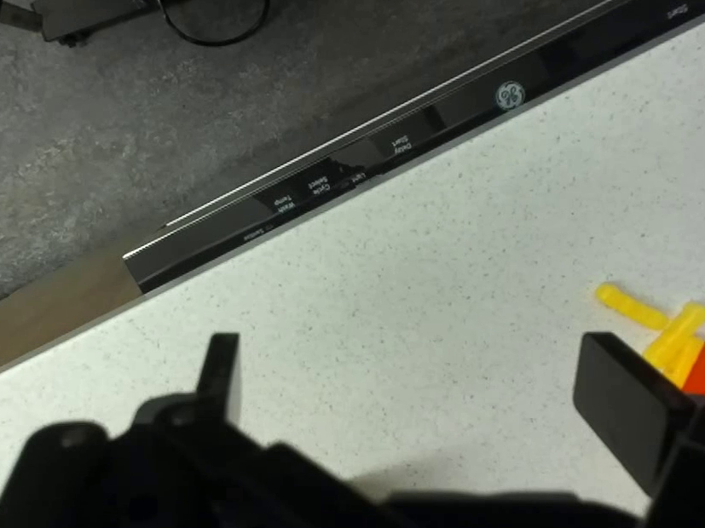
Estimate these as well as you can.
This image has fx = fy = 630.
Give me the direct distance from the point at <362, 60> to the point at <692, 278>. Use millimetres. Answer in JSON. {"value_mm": 862}
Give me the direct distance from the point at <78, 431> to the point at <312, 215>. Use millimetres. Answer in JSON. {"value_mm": 325}
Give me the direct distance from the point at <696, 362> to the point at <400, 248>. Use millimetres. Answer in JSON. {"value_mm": 226}
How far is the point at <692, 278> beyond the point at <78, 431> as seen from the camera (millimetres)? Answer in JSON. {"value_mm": 363}
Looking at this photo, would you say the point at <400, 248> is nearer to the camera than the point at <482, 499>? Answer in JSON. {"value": false}
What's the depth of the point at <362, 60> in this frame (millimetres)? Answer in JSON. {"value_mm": 1201}
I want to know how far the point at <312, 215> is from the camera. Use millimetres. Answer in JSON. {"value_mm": 422}
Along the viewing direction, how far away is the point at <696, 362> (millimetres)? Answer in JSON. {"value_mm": 467}
